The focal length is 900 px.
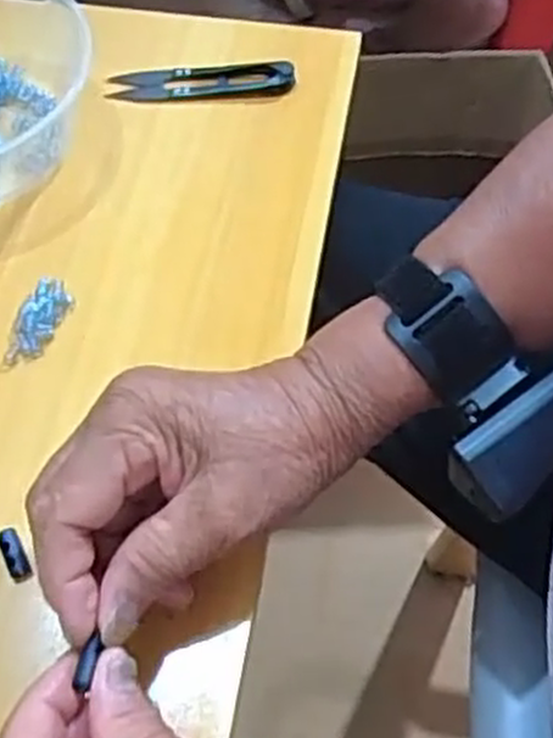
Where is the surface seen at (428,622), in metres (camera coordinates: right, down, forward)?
(0.135, 0.222, 0.830)

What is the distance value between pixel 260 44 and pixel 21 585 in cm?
31.6

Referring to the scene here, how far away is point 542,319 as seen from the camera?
34.0cm

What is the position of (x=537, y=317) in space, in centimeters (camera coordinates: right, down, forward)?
(9.8, -2.1, 33.9)

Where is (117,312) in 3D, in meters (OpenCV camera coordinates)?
(-0.074, -0.028, 0.415)

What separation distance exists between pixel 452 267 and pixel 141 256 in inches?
6.40

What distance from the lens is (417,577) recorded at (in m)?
0.844

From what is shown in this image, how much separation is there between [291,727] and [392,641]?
0.371 feet

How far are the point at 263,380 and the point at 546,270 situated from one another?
11.1 cm

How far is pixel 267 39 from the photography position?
1.640ft

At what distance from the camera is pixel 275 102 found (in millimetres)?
484

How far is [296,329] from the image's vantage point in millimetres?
417

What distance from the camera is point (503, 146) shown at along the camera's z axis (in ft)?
3.155

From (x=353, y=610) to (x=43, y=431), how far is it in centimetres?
51.3

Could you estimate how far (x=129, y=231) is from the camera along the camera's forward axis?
43.6 centimetres

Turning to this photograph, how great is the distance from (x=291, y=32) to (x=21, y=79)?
15.7 cm

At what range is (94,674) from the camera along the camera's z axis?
0.997 feet

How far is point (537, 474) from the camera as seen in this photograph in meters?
0.343
